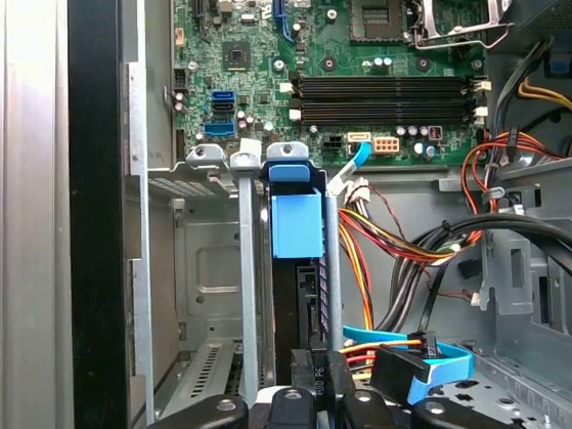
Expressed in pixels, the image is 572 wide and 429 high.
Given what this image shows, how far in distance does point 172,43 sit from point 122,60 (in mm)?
177

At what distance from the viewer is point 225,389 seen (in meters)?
0.227

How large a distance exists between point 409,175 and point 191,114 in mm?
184

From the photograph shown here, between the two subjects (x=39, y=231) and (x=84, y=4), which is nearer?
(x=84, y=4)

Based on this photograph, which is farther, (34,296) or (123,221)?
(34,296)

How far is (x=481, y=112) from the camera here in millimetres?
307

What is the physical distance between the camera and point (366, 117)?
31.8cm

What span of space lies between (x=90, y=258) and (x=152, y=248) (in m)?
0.111

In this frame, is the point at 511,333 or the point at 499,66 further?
the point at 499,66

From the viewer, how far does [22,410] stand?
1.052 feet

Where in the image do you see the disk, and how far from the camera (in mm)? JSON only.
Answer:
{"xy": [297, 270], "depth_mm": 177}

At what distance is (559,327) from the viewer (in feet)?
1.048

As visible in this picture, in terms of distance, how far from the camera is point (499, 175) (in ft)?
0.996

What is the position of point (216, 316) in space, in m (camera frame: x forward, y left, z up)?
(0.327, 0.056, -0.082)

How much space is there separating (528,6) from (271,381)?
307mm

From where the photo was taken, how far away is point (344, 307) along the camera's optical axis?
32.2 cm

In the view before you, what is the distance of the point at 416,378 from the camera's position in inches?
6.67

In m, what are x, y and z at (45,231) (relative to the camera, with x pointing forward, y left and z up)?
(0.328, 0.195, -0.014)
